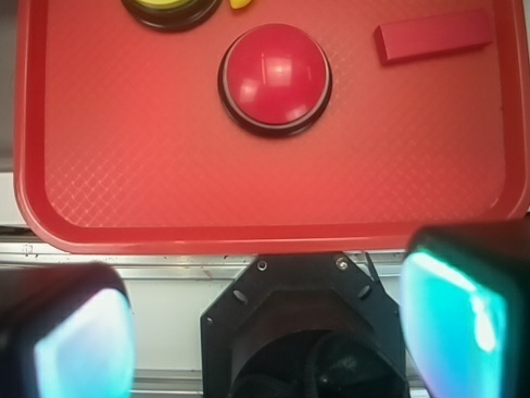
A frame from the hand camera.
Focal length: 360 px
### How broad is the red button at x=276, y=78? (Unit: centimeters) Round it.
8 centimeters

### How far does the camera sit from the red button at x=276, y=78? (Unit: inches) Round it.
10 inches

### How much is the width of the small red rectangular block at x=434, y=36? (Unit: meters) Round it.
0.03 meters

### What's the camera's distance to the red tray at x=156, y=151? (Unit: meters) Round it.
0.30 meters

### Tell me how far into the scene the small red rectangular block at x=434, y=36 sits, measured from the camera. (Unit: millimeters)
291 millimeters

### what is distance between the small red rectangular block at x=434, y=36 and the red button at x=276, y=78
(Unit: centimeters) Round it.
14 centimeters

